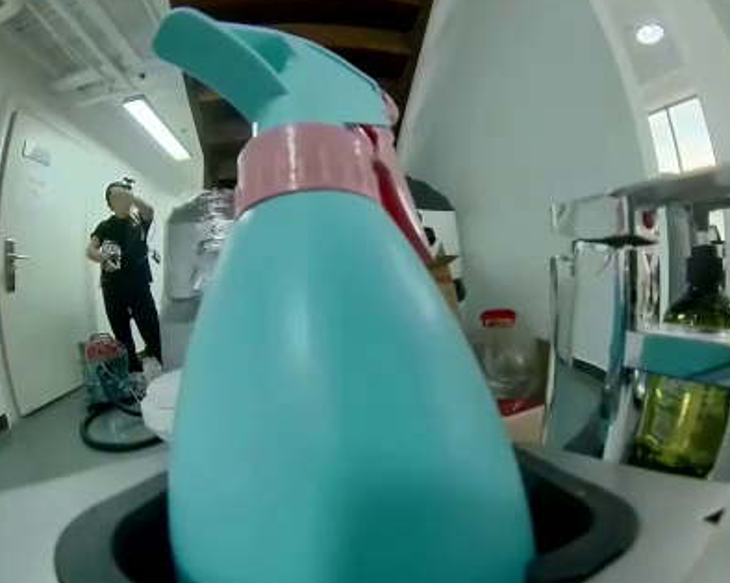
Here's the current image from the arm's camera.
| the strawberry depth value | not found |
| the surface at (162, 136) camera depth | 215 centimetres |
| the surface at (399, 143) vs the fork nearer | no fork visible |
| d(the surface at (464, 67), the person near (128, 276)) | 249 centimetres |
